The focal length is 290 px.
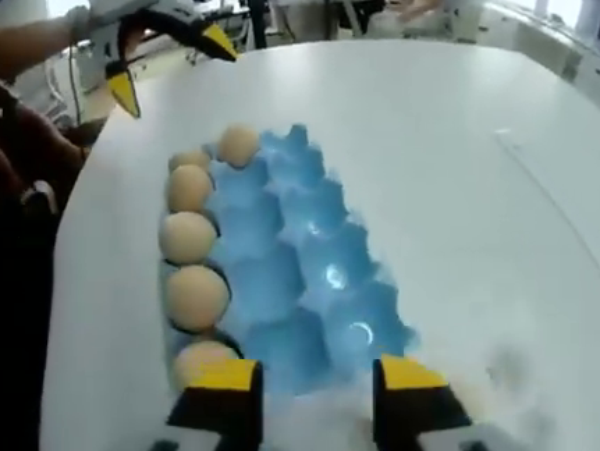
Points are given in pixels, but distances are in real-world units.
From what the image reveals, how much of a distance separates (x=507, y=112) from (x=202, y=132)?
46.6cm

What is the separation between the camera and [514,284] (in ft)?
0.606

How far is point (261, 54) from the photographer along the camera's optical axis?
55.6cm

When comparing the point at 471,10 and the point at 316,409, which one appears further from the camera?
the point at 471,10

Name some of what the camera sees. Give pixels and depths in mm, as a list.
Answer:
- hazy white tray [482, 389]: 121 mm
- blue tray [301, 242]: 188 mm

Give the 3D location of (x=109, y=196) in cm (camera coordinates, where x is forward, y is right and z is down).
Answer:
(29.0, -22.4, -3.3)

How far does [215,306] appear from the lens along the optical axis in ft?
0.508

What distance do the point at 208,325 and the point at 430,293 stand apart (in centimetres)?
15.0

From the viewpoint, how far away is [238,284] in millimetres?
176

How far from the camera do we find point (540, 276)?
18.5 cm

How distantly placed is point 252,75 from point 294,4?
5.880 feet

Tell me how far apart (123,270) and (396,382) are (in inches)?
9.24

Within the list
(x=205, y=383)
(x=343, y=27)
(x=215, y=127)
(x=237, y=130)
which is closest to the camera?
(x=205, y=383)

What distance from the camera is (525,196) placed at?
24.3 centimetres

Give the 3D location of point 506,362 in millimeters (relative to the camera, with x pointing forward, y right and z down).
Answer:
(129, 122, 83)

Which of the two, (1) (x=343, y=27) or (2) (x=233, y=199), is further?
(1) (x=343, y=27)

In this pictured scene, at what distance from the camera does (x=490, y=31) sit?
213.6 centimetres

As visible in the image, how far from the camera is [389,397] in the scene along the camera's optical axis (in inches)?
2.94
